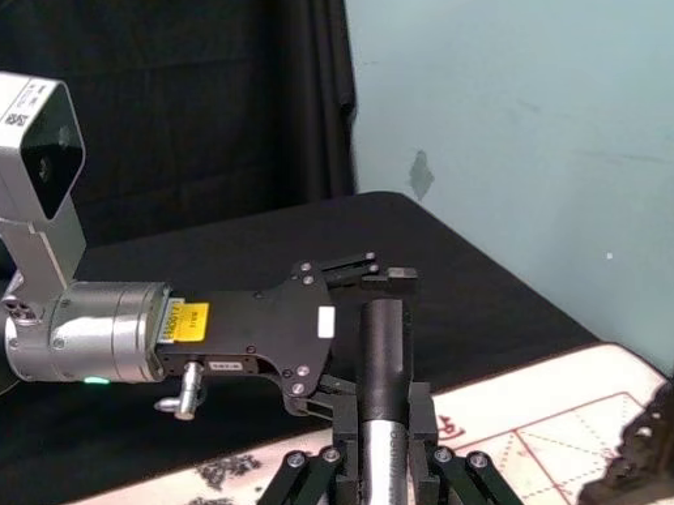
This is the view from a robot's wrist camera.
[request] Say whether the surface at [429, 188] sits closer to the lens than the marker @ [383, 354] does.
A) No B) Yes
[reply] A)
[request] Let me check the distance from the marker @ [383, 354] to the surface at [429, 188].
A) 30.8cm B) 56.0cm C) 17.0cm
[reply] B)
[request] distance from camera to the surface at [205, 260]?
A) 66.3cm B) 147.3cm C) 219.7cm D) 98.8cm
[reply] A)
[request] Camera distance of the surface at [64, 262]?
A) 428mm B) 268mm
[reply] B)
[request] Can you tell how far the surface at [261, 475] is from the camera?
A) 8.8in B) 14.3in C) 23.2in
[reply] B)
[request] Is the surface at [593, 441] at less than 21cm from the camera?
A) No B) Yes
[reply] A)
